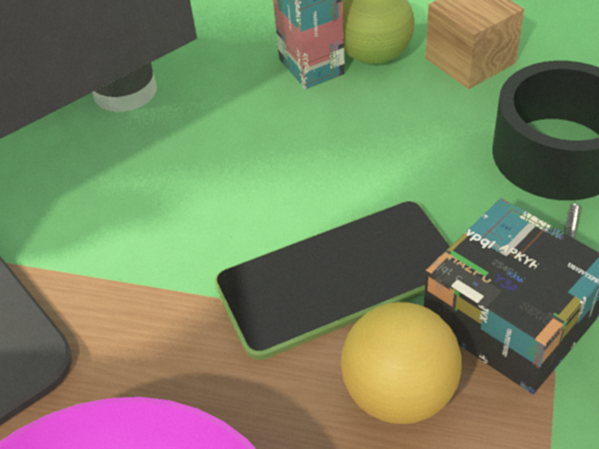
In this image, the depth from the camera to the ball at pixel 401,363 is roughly 447 millimeters.
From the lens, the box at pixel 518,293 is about 483 millimeters away.
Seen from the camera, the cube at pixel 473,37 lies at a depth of 648 millimeters.
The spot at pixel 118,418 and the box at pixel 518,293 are 227 millimeters apart.
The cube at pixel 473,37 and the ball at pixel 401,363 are 303 millimeters apart.
